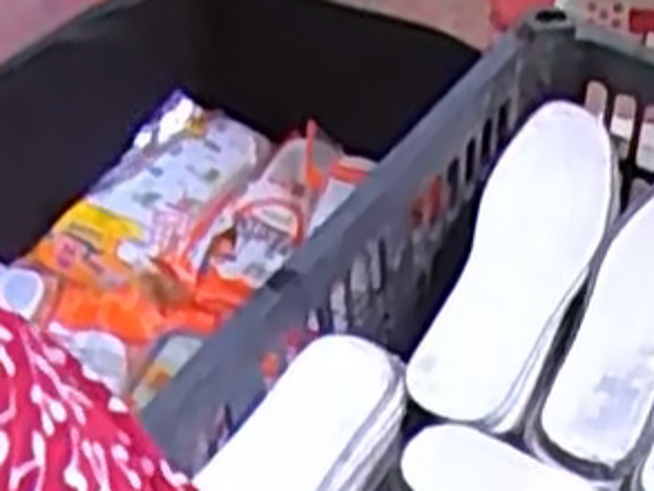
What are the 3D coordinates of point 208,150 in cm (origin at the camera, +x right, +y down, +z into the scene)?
(-9.3, -7.4, 118.8)

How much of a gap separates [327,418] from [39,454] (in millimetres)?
542

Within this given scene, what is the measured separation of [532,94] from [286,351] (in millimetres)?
248

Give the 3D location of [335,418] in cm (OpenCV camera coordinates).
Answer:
(0.5, 9.1, 78.2)

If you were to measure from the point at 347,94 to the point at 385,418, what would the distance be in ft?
1.330

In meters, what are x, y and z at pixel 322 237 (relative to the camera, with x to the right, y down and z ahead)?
(-0.002, -0.004, 0.771)

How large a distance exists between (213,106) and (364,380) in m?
0.473

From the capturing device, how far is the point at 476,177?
0.905 meters

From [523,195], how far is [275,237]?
0.893 ft

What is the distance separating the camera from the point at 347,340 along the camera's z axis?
0.786 m

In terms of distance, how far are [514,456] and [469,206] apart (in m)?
0.205

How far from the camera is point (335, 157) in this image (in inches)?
45.26

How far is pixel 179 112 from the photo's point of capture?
3.925 feet

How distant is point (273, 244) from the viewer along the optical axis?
1100mm

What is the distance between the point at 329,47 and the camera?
1.104 m

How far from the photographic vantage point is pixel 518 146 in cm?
90.7

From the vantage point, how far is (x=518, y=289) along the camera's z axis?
0.822 metres

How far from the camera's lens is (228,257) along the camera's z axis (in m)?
1.097
